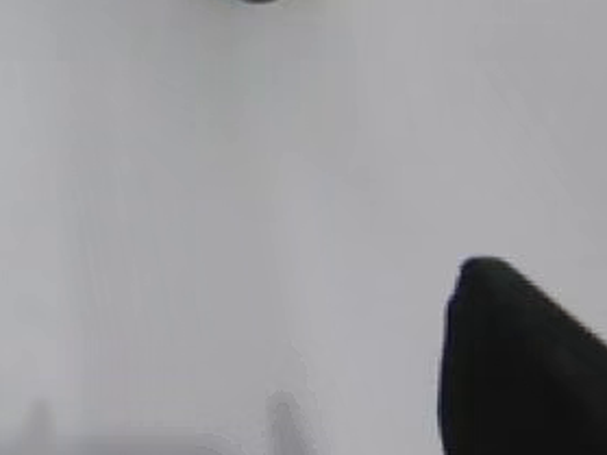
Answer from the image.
Q1. What's the as-the-crow-flies distance from the spot at pixel (x=35, y=240) to the spot at pixel (x=344, y=99)? I need it in centimetres. No need to be exact.
A1. 11 cm.

Q2. Find the depth of the spot at pixel (x=344, y=99). I need it in centimetres. No need to be exact.
A2. 35 cm.

Q3. Find the distance between the spot at pixel (x=68, y=201) and the camera. I need it in centimetres. No need to be exact.
A3. 33 cm.

Q4. Estimate the distance that separates the spot at pixel (x=512, y=290) and the spot at pixel (x=407, y=72). I need it in centimetres. No need to be exact.
A4. 25 cm.

